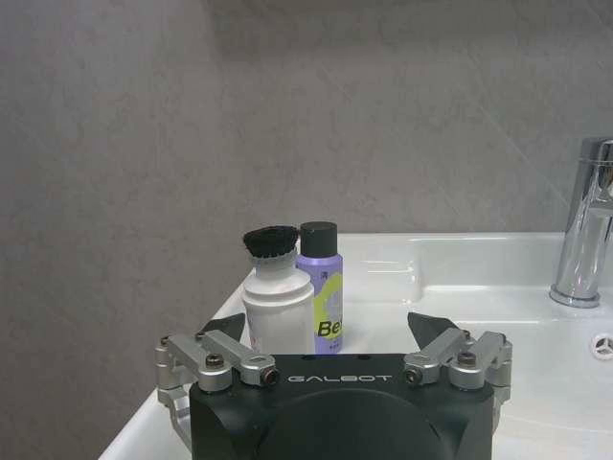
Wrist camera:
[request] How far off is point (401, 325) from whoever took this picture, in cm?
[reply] 43.2 centimetres
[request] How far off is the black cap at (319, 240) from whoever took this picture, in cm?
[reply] 33.4 centimetres
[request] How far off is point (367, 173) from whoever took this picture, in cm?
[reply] 51.8 centimetres
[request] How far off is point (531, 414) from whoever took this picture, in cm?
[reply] 40.4 centimetres
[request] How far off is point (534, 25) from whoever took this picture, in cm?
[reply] 45.1 centimetres
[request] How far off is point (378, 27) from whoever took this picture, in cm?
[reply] 47.4 centimetres
